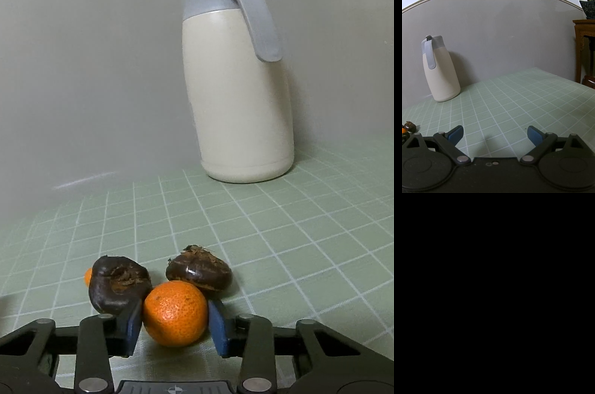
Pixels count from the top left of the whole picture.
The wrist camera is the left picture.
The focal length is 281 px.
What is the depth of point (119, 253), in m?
0.26
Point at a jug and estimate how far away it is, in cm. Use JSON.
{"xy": [237, 91], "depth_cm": 26.3}
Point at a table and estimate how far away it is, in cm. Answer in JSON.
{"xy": [344, 240], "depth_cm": 20.2}
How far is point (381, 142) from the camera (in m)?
0.37
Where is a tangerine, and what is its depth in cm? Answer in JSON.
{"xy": [176, 313], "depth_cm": 14.1}
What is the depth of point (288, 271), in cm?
19.1
